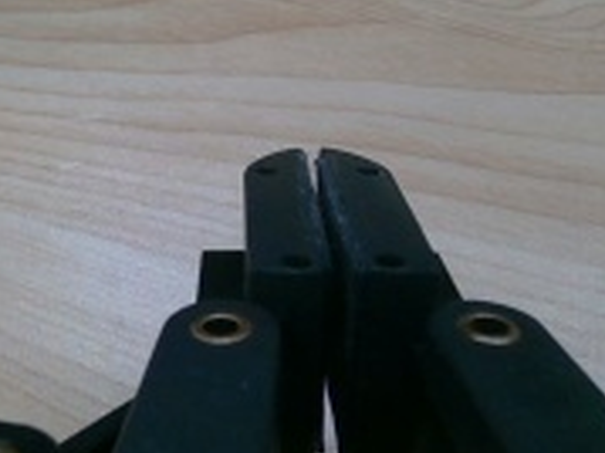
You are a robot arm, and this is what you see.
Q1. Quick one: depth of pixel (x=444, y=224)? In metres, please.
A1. 0.157

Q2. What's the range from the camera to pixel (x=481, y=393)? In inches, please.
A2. 2.5

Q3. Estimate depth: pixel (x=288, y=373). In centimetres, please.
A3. 8.1

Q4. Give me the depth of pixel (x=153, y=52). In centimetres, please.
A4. 19.0

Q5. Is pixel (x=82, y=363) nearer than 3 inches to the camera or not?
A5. nope

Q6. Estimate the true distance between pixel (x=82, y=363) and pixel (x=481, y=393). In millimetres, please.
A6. 95

